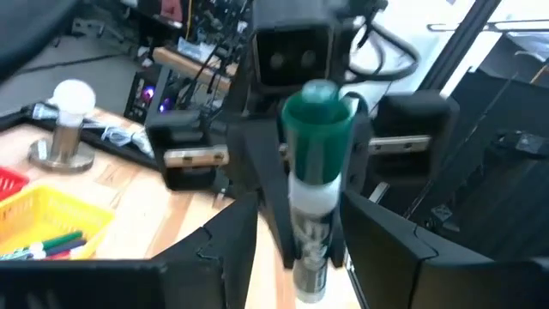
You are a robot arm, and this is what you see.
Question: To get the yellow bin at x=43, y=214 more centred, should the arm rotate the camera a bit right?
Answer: no

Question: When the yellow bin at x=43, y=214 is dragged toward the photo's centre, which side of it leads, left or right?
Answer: right

